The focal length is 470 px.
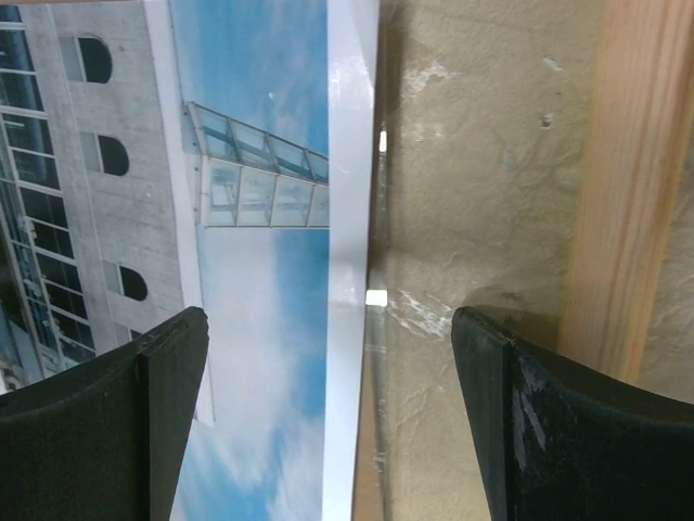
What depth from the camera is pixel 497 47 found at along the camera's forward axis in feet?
0.40

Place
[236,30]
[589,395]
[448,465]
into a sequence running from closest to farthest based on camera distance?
[589,395] → [236,30] → [448,465]

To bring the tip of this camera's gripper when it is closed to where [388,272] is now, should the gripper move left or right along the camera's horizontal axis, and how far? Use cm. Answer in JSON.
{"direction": "right", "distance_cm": 1.9}

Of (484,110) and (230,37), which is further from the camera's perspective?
(230,37)

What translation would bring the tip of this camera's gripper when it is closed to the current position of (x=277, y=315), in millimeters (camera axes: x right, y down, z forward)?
(-22, 4, 33)

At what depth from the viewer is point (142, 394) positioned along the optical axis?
9.7cm

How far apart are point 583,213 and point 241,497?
0.689 ft

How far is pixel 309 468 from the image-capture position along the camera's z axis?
0.20 meters

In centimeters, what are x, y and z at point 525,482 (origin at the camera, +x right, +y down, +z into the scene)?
(3.6, 4.5, 9.5)

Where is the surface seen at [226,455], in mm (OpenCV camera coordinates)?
(-60, 97, 230)

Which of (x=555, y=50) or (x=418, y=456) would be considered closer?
(x=555, y=50)

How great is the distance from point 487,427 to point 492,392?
0.42 inches

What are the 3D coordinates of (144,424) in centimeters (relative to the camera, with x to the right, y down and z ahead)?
(-4.3, 3.5, 9.8)

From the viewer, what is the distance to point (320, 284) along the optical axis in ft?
0.55

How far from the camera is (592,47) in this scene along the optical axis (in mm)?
112

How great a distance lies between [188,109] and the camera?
6.59 inches

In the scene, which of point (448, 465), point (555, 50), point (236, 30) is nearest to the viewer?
point (555, 50)

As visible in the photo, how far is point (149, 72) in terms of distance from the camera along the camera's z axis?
0.17 meters

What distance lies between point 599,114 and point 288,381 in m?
0.14

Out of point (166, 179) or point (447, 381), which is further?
point (166, 179)

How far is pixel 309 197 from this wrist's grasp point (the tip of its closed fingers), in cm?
4.0

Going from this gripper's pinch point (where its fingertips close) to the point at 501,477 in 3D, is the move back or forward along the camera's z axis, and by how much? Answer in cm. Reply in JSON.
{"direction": "back", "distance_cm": 4.1}

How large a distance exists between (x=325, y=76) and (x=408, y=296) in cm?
7.3

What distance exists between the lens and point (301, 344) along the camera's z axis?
18.1 cm

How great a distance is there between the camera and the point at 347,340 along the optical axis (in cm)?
17.1

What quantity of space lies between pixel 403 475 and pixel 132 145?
170mm

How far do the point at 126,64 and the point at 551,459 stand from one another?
0.18m
